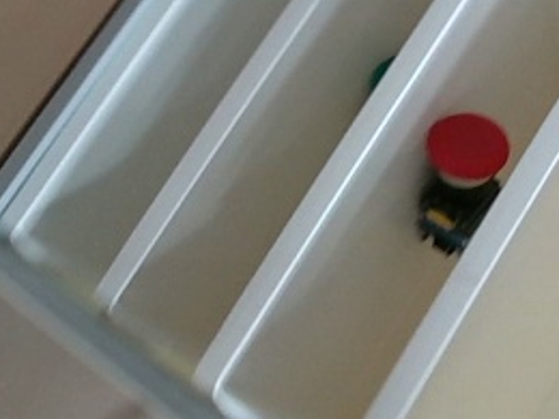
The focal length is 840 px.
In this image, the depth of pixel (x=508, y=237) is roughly 11.9 in.
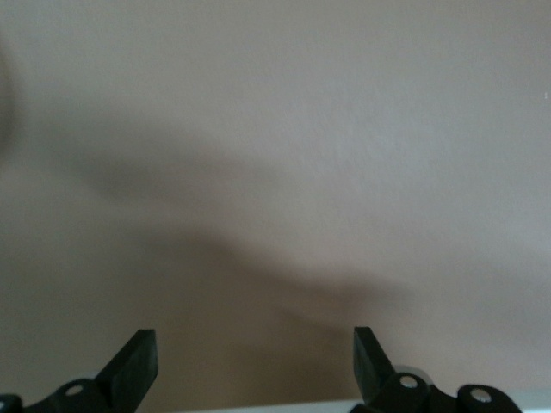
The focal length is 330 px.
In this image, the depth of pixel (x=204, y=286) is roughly 10.1 in.
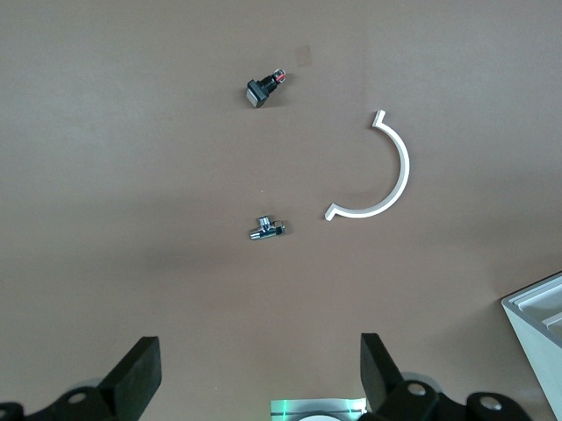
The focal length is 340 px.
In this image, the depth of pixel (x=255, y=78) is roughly 20.9 in.
